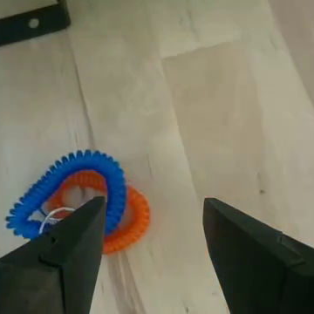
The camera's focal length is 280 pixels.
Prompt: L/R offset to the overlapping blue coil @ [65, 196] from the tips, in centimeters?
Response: 4.7 left

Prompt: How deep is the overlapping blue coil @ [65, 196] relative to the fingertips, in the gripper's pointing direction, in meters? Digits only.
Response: 0.039

